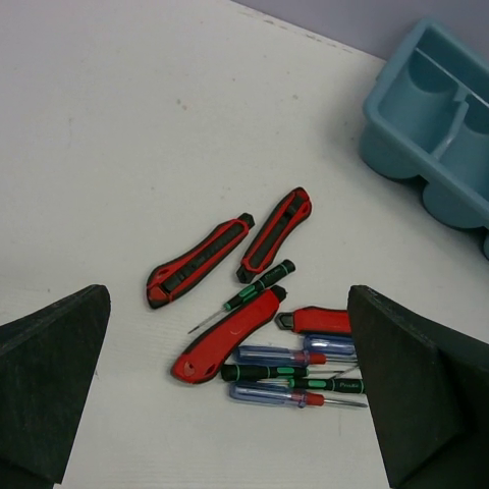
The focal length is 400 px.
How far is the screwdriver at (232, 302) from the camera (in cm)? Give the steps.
True size ≈ 14.5 cm
Endpoints: (187, 333), (292, 263)
Apparent size = √((292 − 187)² + (333 − 263)²) = 126 px
Depth = focal length × true size / apparent size = 400 × 14.5 / 126 = 46.0 cm
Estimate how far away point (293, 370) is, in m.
0.43
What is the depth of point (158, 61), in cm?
53.1
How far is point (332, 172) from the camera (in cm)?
56.5
